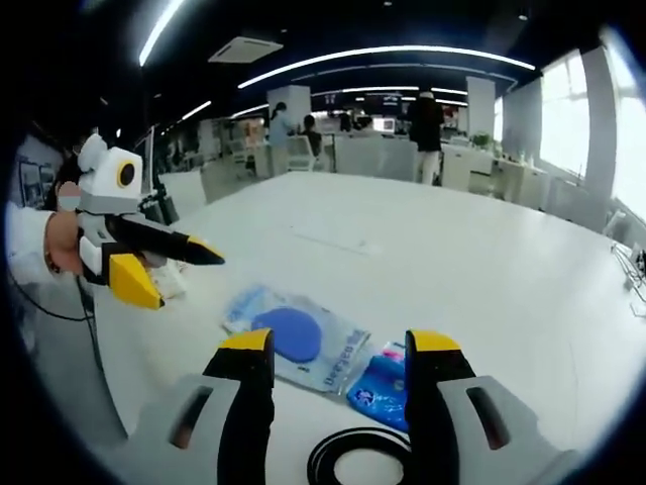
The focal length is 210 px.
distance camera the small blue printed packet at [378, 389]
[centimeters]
Approximately 19.3 cm
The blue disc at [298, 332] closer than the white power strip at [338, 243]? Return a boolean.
True
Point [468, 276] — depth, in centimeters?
Approximately 35.9 cm
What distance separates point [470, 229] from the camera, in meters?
Approximately 0.515 m
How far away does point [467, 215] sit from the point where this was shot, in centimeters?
Approximately 59.3 cm
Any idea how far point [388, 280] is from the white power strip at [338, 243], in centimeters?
Approximately 16.3 cm
